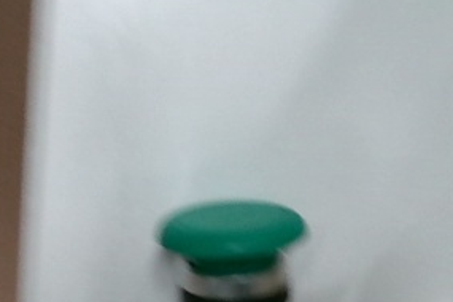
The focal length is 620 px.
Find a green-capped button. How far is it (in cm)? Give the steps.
Position in the image: (223, 236)
Opposite edges: (161, 243), (304, 231)
Size in the image = sqrt((304 - 161)^2 + (243 - 231)^2) = 144 px
Real size: about 4.4 cm
Distance from the camera = focal length * real size / size in the image = 620 * 4.4 / 144 = 18.9 cm
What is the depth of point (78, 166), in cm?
21.7
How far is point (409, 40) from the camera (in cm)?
20.4
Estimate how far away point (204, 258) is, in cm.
18.3
